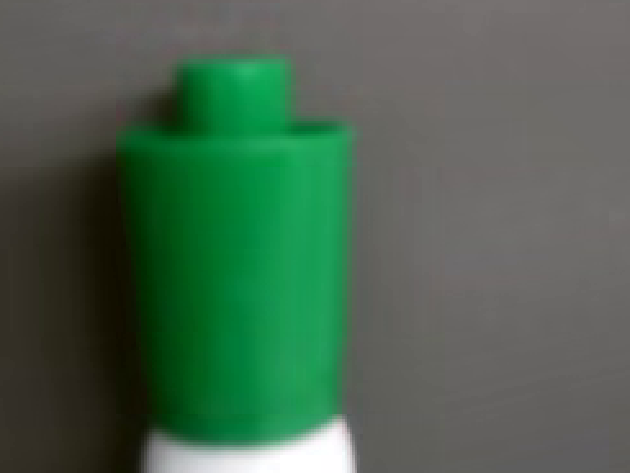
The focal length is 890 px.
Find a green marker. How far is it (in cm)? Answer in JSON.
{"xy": [237, 188], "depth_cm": 6.9}
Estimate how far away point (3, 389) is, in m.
0.089
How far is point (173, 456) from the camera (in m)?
0.077
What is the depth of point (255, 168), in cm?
6.9
